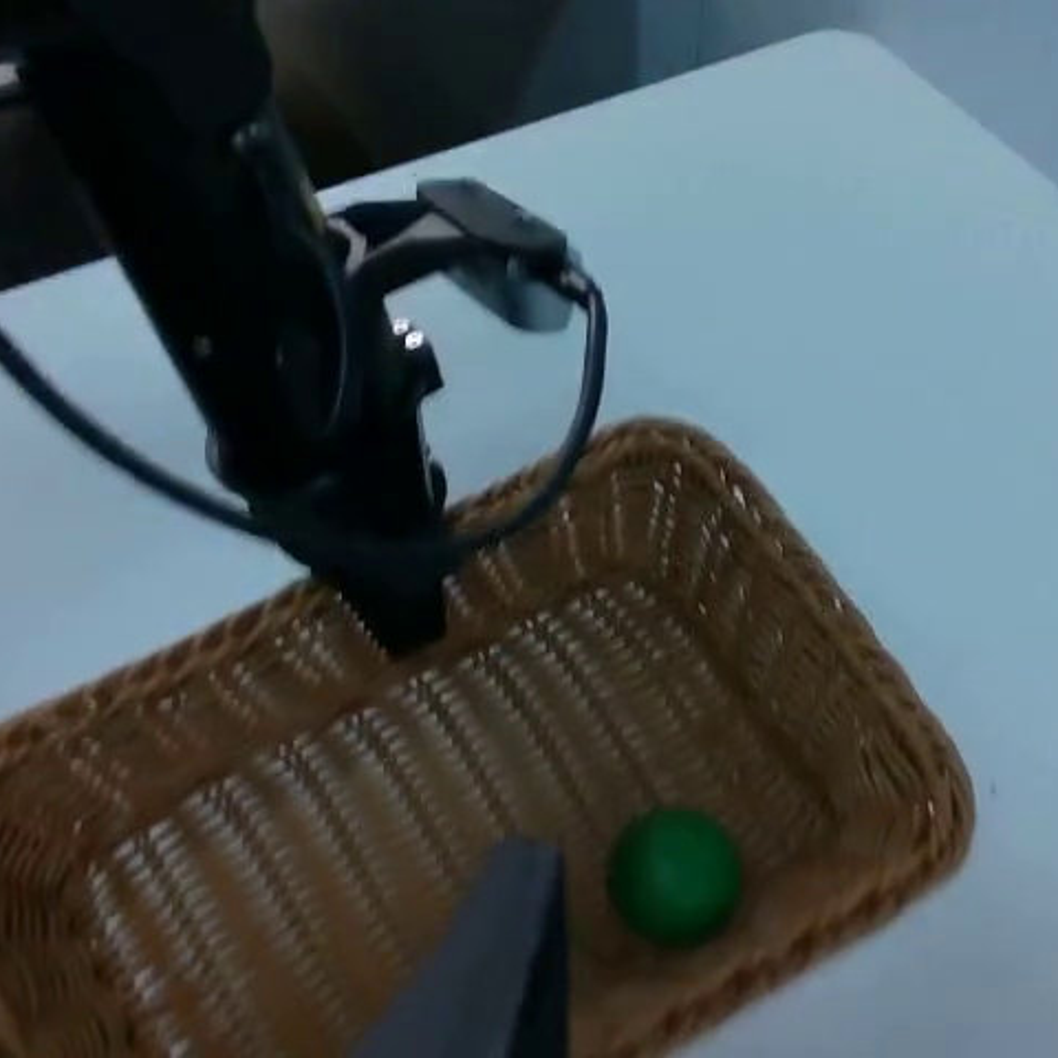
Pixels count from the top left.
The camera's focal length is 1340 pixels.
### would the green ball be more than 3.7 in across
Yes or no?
no

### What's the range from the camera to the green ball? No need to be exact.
~18 in

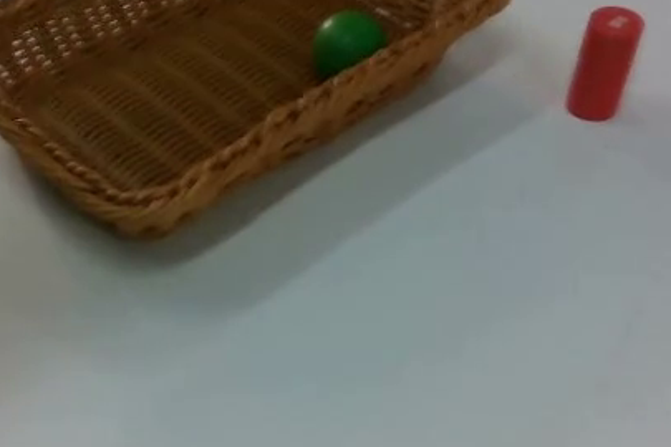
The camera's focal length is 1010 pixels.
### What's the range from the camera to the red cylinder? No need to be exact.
~22 in

